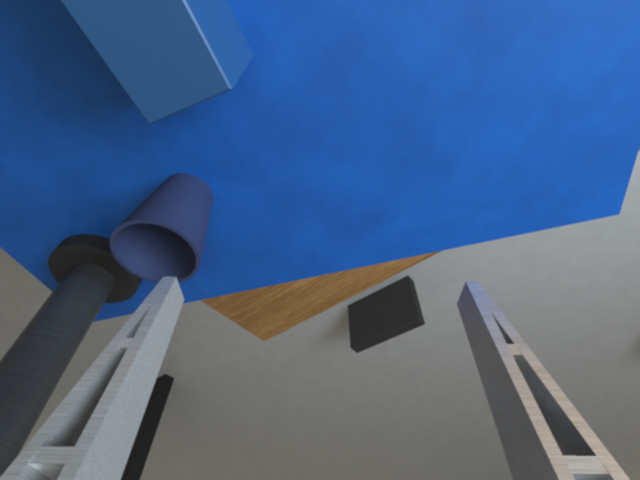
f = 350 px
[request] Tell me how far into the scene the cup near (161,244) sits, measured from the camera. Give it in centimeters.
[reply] About 31.1cm from the camera.
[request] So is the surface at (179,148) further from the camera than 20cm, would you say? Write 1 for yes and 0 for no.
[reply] 1
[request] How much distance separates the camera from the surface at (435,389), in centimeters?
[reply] Close to 224.8cm.
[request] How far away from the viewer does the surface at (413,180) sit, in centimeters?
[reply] Depth: 32.3cm.
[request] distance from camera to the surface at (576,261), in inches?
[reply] About 59.9in from the camera.
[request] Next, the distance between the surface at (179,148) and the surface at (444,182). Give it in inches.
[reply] I'd say 9.3in.
